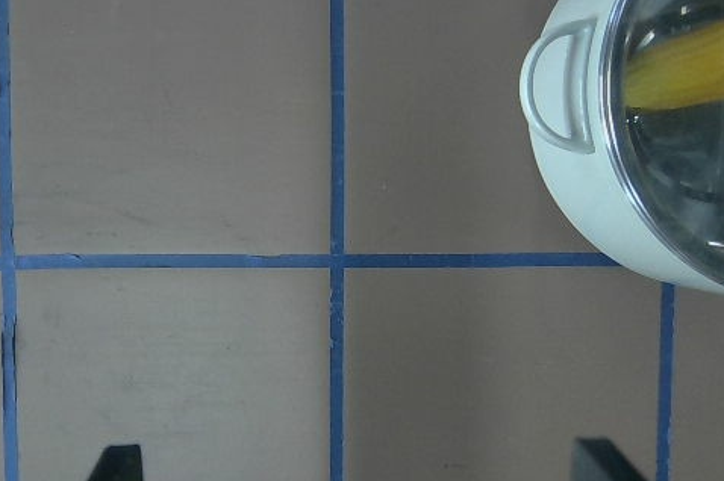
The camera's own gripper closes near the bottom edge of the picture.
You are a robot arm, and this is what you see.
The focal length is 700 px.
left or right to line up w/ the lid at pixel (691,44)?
right

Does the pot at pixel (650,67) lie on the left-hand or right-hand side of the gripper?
right

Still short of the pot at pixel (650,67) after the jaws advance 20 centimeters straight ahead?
yes

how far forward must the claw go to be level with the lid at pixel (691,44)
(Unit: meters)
0.273 meters

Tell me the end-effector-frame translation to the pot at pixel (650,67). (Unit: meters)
right by 0.201 meters, then up by 0.113 meters, then forward by 0.275 meters

